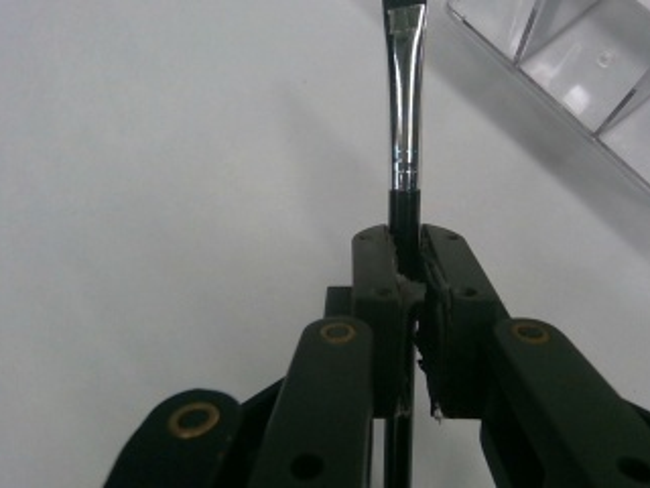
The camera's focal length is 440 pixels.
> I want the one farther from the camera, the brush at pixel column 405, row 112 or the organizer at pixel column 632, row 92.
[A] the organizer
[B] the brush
A
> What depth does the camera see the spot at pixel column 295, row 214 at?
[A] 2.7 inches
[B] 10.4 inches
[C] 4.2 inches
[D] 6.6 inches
D
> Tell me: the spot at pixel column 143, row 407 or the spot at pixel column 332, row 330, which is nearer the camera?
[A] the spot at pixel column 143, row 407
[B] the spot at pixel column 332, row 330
B
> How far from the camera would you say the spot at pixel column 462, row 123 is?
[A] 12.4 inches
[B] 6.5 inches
B
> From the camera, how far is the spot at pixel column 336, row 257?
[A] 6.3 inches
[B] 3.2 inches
A
